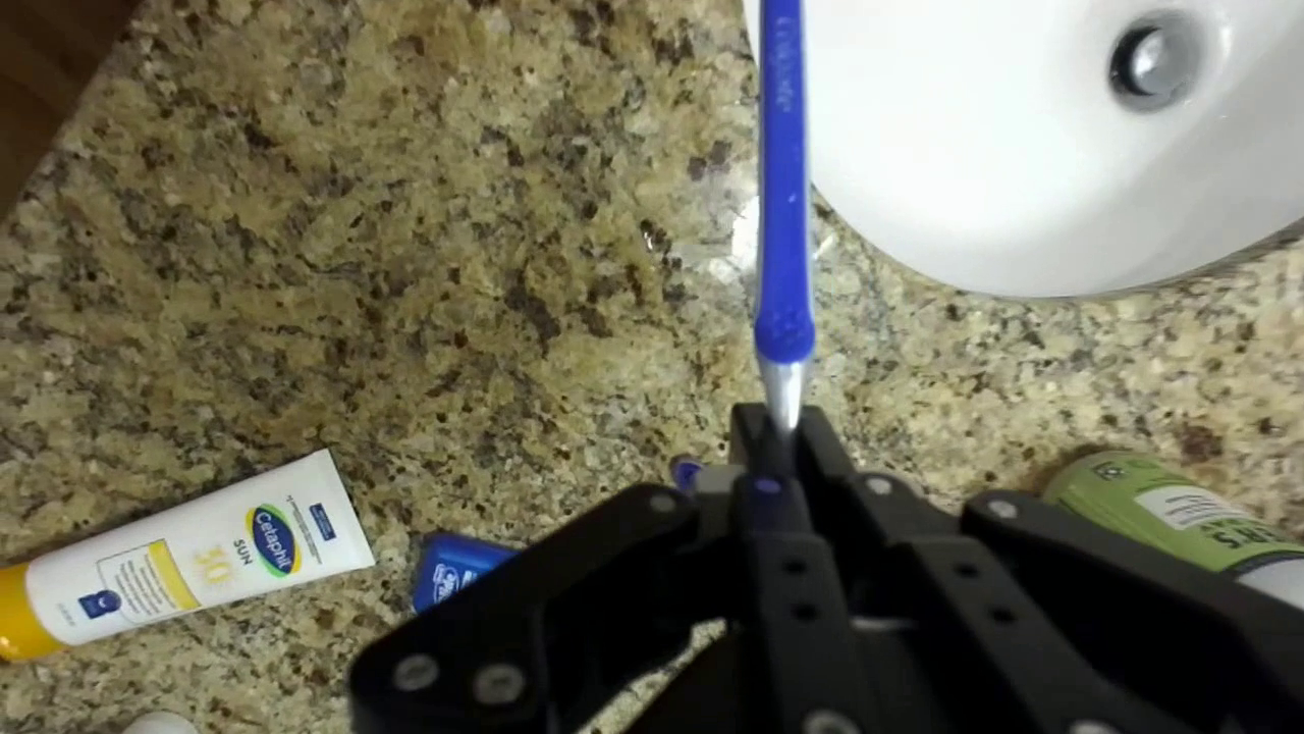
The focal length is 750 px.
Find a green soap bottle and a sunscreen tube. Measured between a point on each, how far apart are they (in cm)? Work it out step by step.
Green soap bottle: pixel (1151, 510), depth: about 30.8 cm
Sunscreen tube: pixel (195, 555), depth: about 33.0 cm
Offset across the image: about 40.9 cm
Depth offset = 33.0 - 30.8 = 2.2 cm
Distance = sqrt(offset across the image^2 + depth offset^2) = sqrt(40.9^2 + 2.2^2) = 41.0 cm
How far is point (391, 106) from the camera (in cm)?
30.0
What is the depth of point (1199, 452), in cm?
36.4
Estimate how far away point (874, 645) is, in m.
0.09
